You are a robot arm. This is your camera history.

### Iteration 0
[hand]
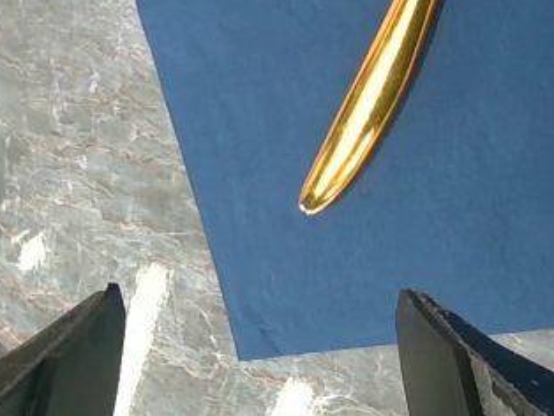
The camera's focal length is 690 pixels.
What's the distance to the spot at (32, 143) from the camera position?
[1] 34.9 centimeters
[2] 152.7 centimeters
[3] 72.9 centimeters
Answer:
1
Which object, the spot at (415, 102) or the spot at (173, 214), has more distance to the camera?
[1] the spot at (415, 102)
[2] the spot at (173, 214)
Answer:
2

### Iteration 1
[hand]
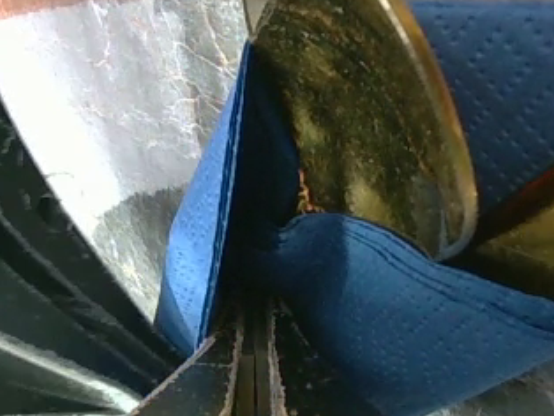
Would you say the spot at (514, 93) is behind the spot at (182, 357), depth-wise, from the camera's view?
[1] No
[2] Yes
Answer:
1
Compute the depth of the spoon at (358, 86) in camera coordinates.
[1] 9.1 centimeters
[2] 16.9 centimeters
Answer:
1
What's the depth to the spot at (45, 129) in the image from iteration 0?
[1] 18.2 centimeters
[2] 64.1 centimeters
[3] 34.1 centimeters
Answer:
3
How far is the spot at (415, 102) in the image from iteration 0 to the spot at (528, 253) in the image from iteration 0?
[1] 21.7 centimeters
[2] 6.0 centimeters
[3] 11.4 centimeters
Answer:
2
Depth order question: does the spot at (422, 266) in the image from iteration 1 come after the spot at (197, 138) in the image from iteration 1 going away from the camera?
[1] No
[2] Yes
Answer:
1
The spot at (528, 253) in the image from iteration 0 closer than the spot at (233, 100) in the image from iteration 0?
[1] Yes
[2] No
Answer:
1
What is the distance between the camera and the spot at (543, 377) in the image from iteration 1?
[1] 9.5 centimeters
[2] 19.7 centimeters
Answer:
1
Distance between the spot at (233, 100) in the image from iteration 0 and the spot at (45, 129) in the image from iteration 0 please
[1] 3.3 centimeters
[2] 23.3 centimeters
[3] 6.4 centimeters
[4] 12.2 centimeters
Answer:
4
